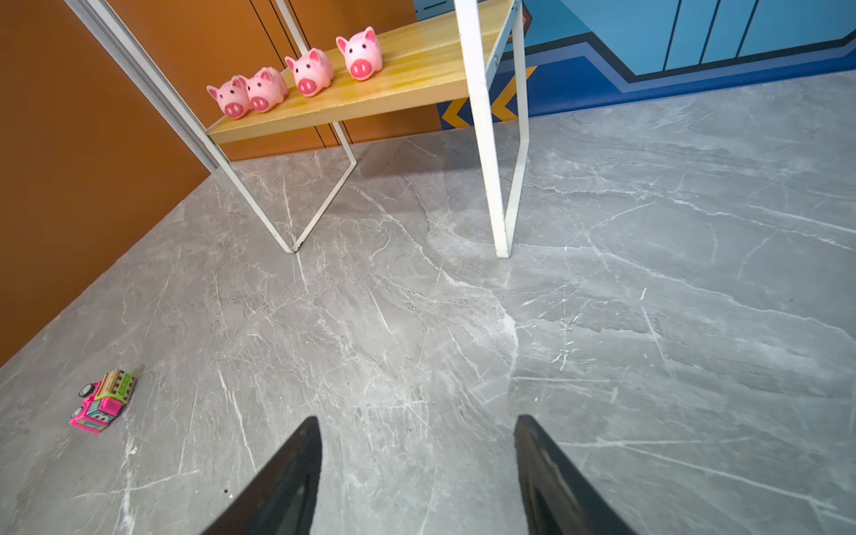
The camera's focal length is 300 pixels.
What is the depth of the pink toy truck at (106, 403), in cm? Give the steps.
Physical size ≈ 4.6 cm
Edges: (84, 387), (120, 413)
Apparent size = √((120 − 84)² + (413 − 387)²) = 44 px
Distance from the camera = focal length × physical size / apparent size = 300 × 4.6 / 44 = 31.4 cm
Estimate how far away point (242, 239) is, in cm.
48.2
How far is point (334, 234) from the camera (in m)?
0.415
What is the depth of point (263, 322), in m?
0.345
